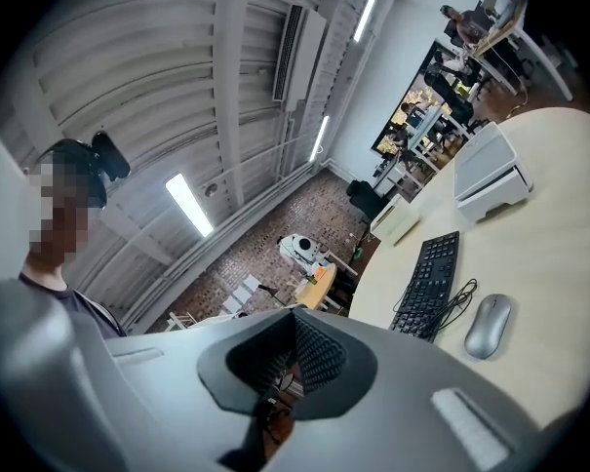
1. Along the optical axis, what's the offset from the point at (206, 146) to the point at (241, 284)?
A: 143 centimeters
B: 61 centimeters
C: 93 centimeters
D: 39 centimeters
C
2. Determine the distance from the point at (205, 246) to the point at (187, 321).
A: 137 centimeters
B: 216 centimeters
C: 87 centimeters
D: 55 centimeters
A
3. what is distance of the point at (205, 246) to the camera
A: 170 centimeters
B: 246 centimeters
B
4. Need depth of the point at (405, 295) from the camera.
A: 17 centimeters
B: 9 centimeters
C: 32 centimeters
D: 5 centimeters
C
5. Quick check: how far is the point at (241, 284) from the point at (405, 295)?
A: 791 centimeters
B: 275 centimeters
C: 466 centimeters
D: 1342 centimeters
B
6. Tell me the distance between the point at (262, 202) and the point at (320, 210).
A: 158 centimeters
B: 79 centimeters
A
